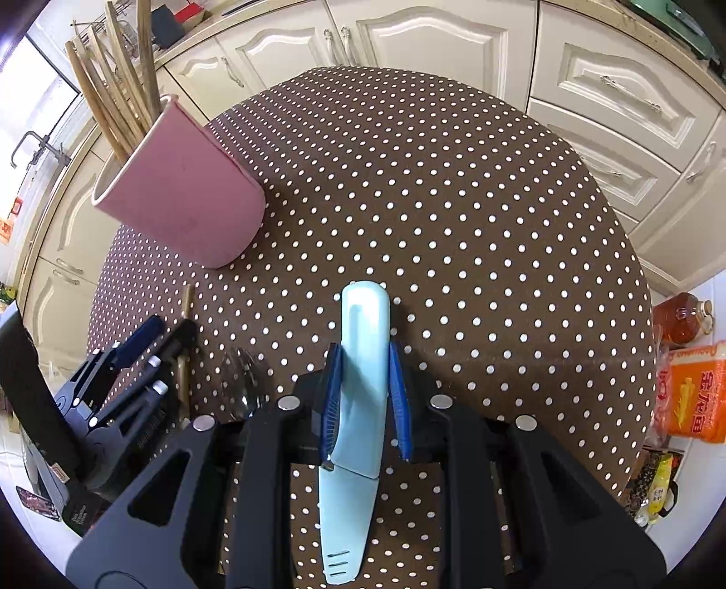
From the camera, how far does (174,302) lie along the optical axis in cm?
19.3

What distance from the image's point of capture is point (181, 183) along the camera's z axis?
121 millimetres

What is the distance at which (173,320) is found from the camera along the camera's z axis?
0.187 m

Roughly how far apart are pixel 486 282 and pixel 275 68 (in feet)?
2.630

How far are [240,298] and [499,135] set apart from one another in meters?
0.217

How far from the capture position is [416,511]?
0.350ft

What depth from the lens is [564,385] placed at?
11.0 cm

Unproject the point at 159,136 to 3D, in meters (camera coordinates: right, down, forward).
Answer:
(-0.103, -0.072, 0.099)

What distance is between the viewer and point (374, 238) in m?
0.165

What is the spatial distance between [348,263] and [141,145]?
0.440 ft

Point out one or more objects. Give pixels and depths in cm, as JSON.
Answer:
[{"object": "pale blue sheathed knife", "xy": [361, 390], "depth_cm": 10.9}]

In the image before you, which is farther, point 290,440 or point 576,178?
point 576,178

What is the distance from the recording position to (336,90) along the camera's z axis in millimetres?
232

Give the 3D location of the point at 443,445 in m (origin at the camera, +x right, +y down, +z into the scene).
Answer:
(0.021, 0.044, 0.062)

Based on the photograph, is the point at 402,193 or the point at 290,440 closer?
the point at 290,440

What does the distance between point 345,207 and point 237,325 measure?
106 mm

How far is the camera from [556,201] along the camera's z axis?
0.142 m

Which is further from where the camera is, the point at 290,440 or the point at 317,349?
the point at 317,349
